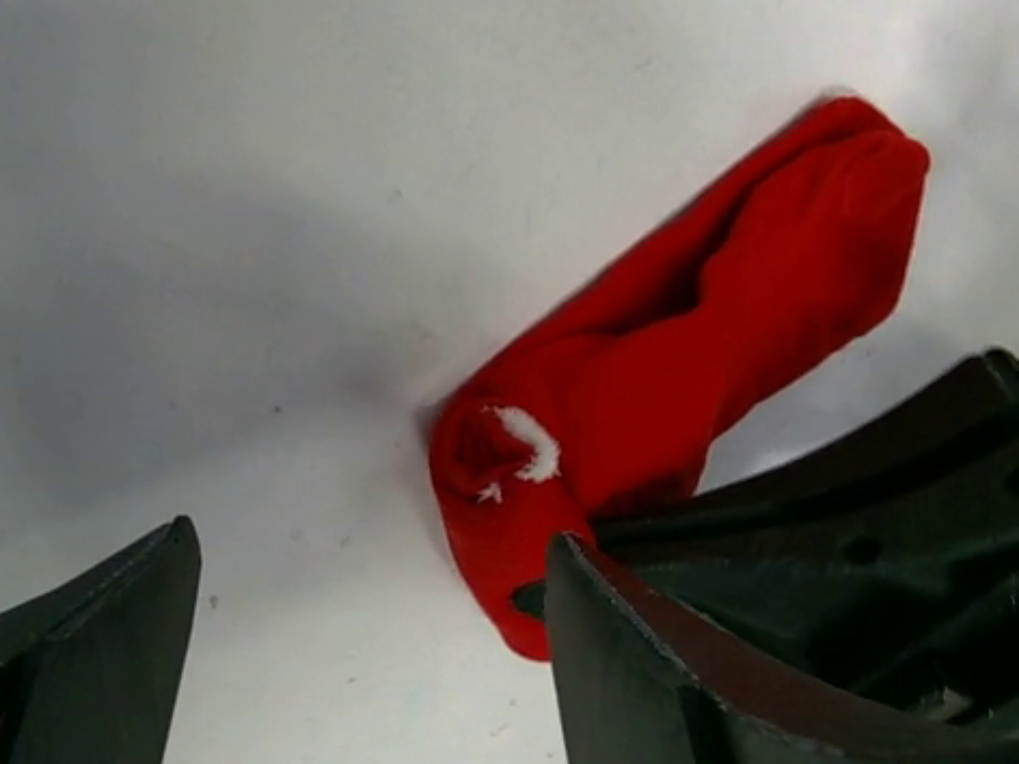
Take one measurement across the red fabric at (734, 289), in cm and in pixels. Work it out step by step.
True span ≈ 15.2 cm
Opposite edges: (460, 567), (894, 127)
Span in pixels = √((894 - 460)² + (567 - 127)²) = 618 px
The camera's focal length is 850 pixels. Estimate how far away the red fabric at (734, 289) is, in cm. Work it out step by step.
Depth = focal length × true span / span in pixels = 850 × 15.2 / 618 = 20.9 cm
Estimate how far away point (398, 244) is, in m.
0.166
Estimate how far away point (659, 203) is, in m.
0.198
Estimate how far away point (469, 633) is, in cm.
25.7
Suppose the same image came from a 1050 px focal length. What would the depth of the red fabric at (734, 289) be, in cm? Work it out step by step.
Depth = focal length × true span / span in pixels = 1050 × 15.2 / 618 = 25.8 cm
